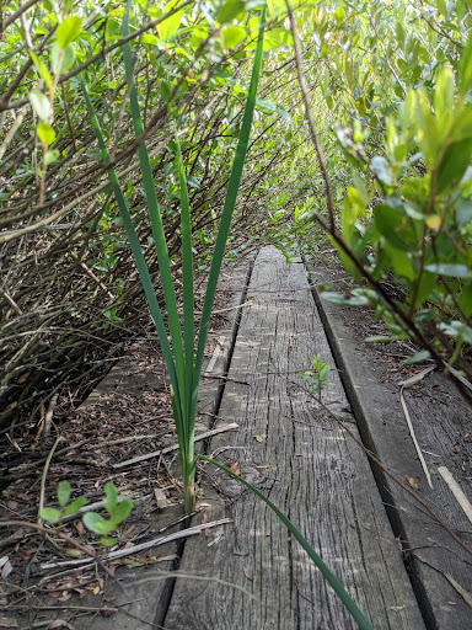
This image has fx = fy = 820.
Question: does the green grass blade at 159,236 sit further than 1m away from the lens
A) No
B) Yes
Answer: A

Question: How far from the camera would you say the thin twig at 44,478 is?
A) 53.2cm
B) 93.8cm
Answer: B

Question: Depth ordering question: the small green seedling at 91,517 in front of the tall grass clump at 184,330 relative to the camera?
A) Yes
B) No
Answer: A

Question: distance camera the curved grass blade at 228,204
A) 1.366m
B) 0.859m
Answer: B

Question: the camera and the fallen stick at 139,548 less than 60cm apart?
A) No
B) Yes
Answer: A

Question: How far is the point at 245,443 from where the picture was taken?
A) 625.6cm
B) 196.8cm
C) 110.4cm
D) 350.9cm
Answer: C

